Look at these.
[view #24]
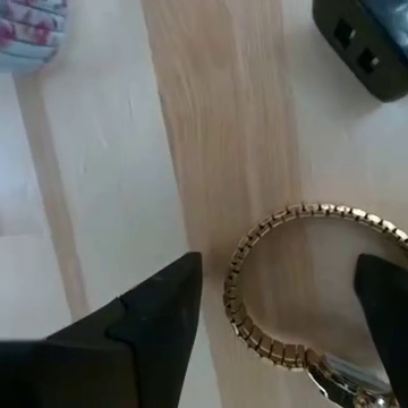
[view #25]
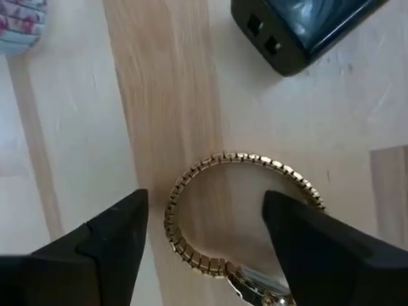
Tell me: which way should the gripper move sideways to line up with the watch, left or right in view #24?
left
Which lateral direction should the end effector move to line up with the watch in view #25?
left
